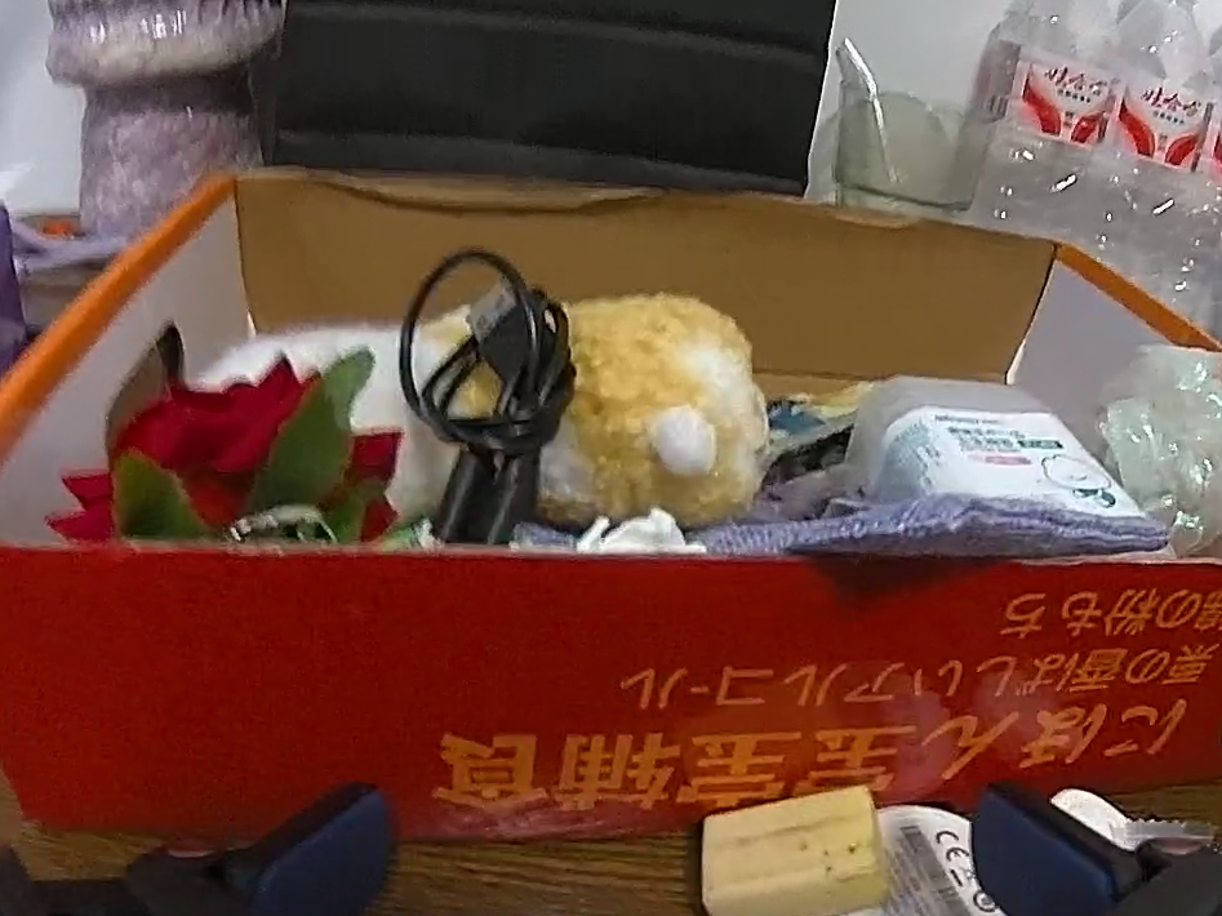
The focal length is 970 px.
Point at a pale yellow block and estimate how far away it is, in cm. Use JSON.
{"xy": [787, 861], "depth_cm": 16.4}
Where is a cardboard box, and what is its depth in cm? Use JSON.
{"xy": [142, 687], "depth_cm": 14.1}
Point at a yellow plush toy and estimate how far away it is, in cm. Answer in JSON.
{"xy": [665, 425], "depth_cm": 18.9}
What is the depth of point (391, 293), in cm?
33.3
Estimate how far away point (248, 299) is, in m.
0.318
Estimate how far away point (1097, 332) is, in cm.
34.6
